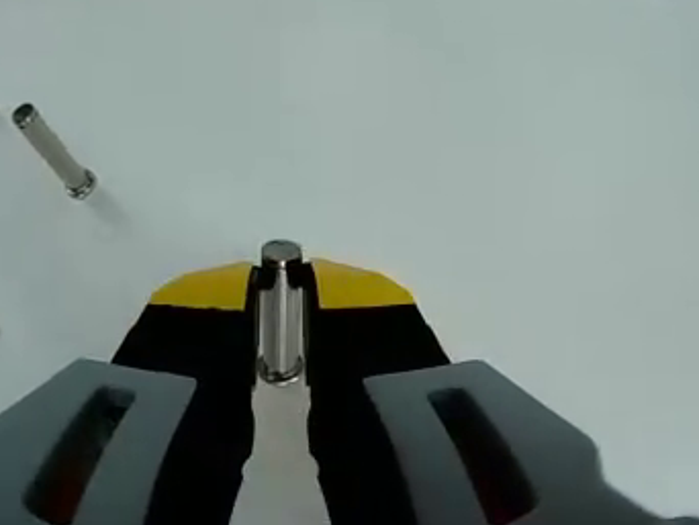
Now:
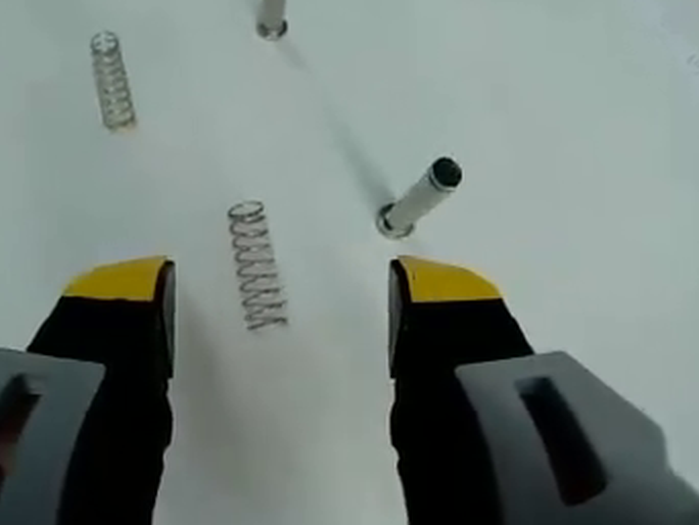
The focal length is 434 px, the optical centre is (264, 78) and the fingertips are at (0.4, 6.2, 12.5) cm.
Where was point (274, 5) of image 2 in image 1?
[64, 165]
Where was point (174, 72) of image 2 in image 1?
[11, 268]
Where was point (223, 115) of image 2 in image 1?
[62, 293]
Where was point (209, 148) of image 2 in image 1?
[60, 330]
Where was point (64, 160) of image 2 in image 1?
out of view
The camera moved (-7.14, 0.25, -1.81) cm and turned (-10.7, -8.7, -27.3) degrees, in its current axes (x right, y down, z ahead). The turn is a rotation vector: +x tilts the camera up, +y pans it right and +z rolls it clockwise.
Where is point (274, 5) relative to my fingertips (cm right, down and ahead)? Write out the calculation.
Match in image 1: (64, 165)
Lens distortion: too large to triangulate
Depth by eye ≈ 21.7 cm
Right of the camera = (x − centre x) × depth / focal length = (274 − 264) × 21.7 / 434 = 0.5 cm
Down from the camera = (y − centre y) × depth / focal length = (5 − 78) × 21.7 / 434 = -3.6 cm
From the fingertips = (right, down, depth) − fingertips = (0.5, -3.6, 21.7) − (0.4, 6.2, 12.5) = (0.1, -9.8, 9.2) cm
Between the fingers? no
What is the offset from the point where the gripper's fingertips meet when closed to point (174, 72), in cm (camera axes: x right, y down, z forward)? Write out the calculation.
Match in image 1: (11, 268)
Lens distortion: too large to triangulate
Depth by eye ≈ 21.5 cm
Right of the camera = (x − centre x) × depth / focal length = (174 − 264) × 21.5 / 434 = -4.5 cm
Down from the camera = (y − centre y) × depth / focal length = (72 − 78) × 21.5 / 434 = -0.3 cm
From the fingertips = (right, down, depth) − fingertips = (-4.5, -0.3, 21.5) − (0.4, 6.2, 12.5) = (-4.9, -6.5, 9.0) cm
Between the fingers? no
